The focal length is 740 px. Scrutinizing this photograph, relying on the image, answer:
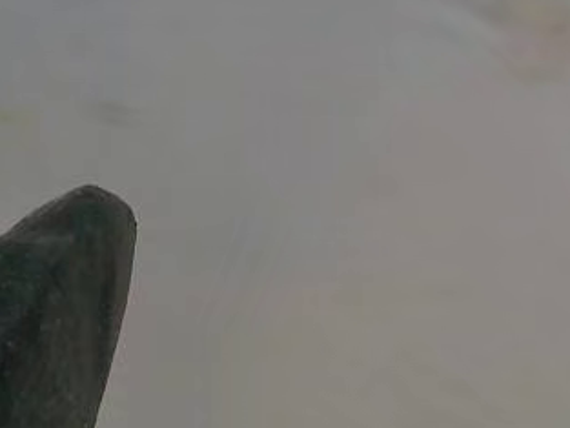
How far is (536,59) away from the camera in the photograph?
0.399m

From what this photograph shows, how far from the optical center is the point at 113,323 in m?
0.099

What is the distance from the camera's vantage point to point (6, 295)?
7.2 cm

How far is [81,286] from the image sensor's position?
83mm

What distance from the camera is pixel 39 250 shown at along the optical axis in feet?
0.259

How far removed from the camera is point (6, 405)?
0.065 meters

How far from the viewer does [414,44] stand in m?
0.409

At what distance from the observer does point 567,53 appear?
0.394m

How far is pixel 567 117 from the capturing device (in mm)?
408
